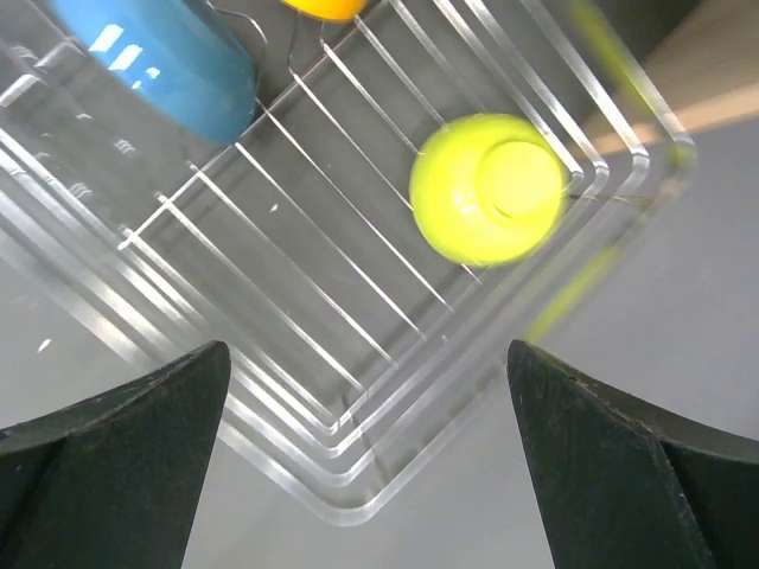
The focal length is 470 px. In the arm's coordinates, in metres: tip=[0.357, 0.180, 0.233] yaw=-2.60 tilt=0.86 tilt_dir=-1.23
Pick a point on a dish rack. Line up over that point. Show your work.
Dish rack: at (278, 245)
Spot straight below the gripper: (308, 303)
Error right in the image ≈ -0.024 m
Error up in the image ≈ 0.044 m
Image right, in the arm's axes = (cos(yaw), sin(yaw)) = (cos(-2.60), sin(-2.60)) = (-0.857, -0.516)
Image up, in the arm's axes = (-sin(yaw), cos(yaw)) = (0.516, -0.857)
Move = error right · image right + error up · image up = -0.024 · (-0.857, -0.516) + 0.044 · (0.516, -0.857) = (0.043, -0.025) m
Target = tip + move = (0.357, 0.180) + (0.043, -0.025) = (0.400, 0.155) m
Distance to move = √(0.043² + (-0.025)²) = 0.050 m
Lined up before the move (within 0.02 m)? 0.050 ≥ 0.02, so no
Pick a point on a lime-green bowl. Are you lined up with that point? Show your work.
Lime-green bowl: at (486, 190)
Spot straight below the gripper: (308, 303)
Error right in the image ≈ 0.101 m
Error up in the image ≈ 0.077 m
Image right, in the arm's axes = (cos(yaw), sin(yaw)) = (cos(-2.60), sin(-2.60)) = (-0.857, -0.516)
Image up, in the arm's axes = (-sin(yaw), cos(yaw)) = (0.516, -0.857)
Move = error right · image right + error up · image up = 0.101 · (-0.857, -0.516) + 0.077 · (0.516, -0.857) = (-0.047, -0.118) m
Target = tip + move = (0.357, 0.180) + (-0.047, -0.118) = (0.310, 0.062) m
Distance to move = √((-0.047)² + (-0.118)²) = 0.127 m
Lined up (within 0.02 m)? 0.127 ≥ 0.02, so no
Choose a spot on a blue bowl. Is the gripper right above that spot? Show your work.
Blue bowl: at (170, 50)
Spot straight below the gripper: (308, 303)
Error right in the image ≈ -0.079 m
Error up in the image ≈ 0.136 m
Image right, in the arm's axes = (cos(yaw), sin(yaw)) = (cos(-2.60), sin(-2.60)) = (-0.857, -0.516)
Image up, in the arm's axes = (-sin(yaw), cos(yaw)) = (0.516, -0.857)
Move = error right · image right + error up · image up = -0.079 · (-0.857, -0.516) + 0.136 · (0.516, -0.857) = (0.138, -0.076) m
Target = tip + move = (0.357, 0.180) + (0.138, -0.076) = (0.495, 0.104) m
Distance to move = √(0.138² + (-0.076)²) = 0.158 m
Lined up (within 0.02 m)? 0.158 ≥ 0.02, so no
